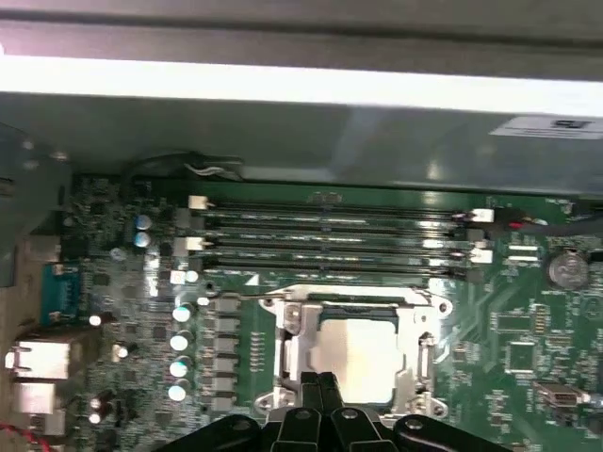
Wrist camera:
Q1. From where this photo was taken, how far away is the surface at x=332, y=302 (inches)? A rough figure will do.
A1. I'd estimate 8 inches.

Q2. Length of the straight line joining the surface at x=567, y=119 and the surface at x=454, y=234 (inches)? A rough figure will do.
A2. Close to 4 inches.

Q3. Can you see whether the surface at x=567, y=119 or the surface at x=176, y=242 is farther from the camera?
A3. The surface at x=176, y=242, it's more distant.

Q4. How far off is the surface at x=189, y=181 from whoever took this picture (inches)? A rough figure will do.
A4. Approximately 8 inches.

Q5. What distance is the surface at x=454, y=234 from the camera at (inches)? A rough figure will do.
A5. It's roughly 8 inches from the lens.

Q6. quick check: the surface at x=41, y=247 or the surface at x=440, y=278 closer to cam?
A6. The surface at x=41, y=247 is closer.

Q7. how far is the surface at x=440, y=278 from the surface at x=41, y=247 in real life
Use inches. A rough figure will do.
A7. roughly 8 inches

